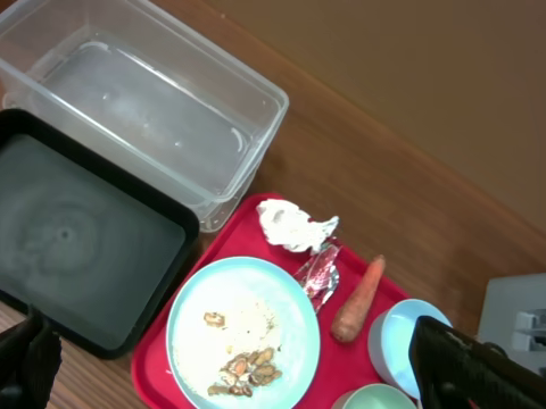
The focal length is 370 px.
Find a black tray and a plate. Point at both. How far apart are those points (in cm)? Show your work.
Black tray: at (27, 216), depth ≈ 42.5 cm
Plate: at (248, 277), depth ≈ 46.2 cm
Difference in the image plane ≈ 26.8 cm
Depth difference = 46.2 - 42.5 = 3.7 cm
Straight-line distance = √(difference in the image plane² + depth difference²) = √(26.8² + 3.7²) = 27.1 cm
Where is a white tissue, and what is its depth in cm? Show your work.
Location: (296, 233)
Edges: (260, 217), (327, 238)
Apparent size = √((327 - 260)² + (238 - 217)²) = 70 px
True size ≈ 9.1 cm
Depth = focal length · true size / apparent size = 370 · 9.1 / 70 = 48.1 cm
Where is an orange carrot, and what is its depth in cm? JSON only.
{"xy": [349, 319], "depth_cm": 45.4}
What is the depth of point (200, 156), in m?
0.519
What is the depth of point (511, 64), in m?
0.487
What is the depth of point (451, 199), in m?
0.632
